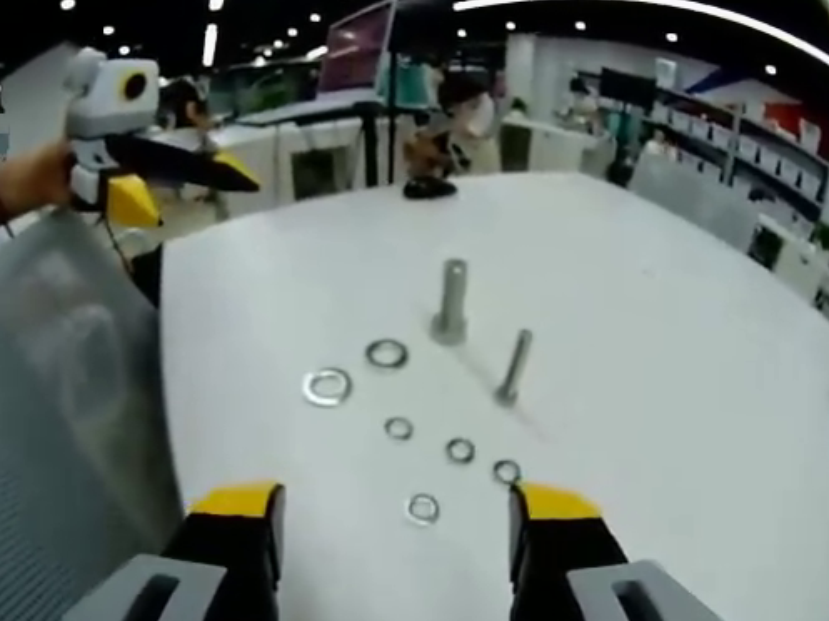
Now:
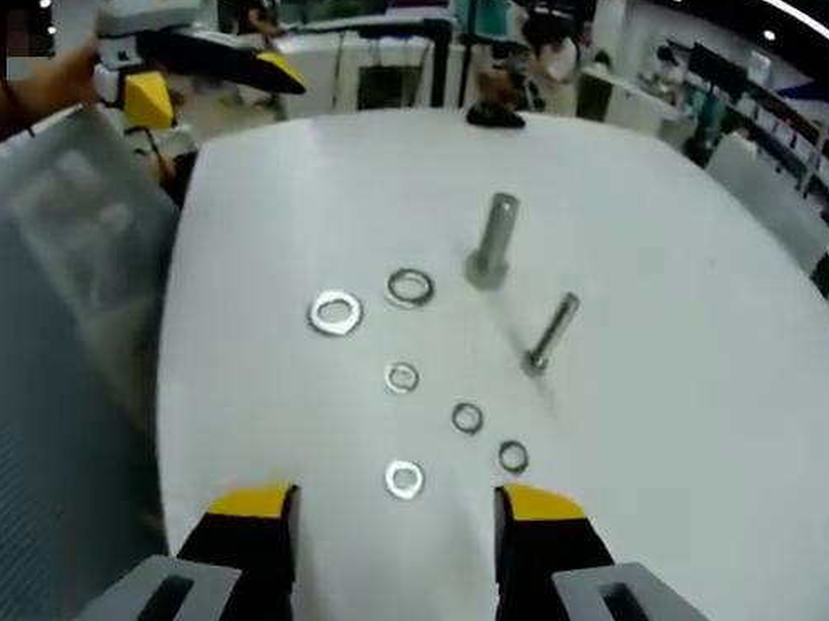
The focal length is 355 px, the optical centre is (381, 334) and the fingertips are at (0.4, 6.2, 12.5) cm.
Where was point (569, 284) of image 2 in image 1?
[523, 323]
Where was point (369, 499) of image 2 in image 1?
[394, 532]
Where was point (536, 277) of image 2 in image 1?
[493, 324]
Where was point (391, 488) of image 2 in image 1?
[411, 518]
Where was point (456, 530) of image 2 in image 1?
[468, 548]
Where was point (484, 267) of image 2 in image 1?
[446, 326]
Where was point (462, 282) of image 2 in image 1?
[430, 342]
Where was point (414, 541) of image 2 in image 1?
[436, 562]
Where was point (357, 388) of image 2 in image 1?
[360, 445]
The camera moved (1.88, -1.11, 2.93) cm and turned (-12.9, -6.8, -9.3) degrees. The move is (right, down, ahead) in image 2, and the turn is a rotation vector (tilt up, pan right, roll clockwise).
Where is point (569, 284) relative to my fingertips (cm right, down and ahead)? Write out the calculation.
Match in image 1: (523, 323)
Lens distortion: too large to triangulate
Estimated depth ≈ 24.8 cm
Right of the camera ≈ 14.7 cm
Down from the camera ≈ -3.9 cm
From the fingertips = (right, down, depth) − fingertips = (14.7, -3.9, 24.8) − (0.4, 6.2, 12.5) = (14.3, -10.1, 12.3) cm
Is that point where the fingertips would close? no
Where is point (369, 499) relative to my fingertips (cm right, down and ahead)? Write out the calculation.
Match in image 1: (394, 532)
Lens distortion: too large to triangulate
Estimated depth ≈ 15.4 cm
Right of the camera ≈ -0.6 cm
Down from the camera ≈ 7.8 cm
From the fingertips = (right, down, depth) − fingertips = (-0.6, 7.8, 15.4) − (0.4, 6.2, 12.5) = (-1.0, 1.6, 2.9) cm
Is that point where the fingertips would close? no
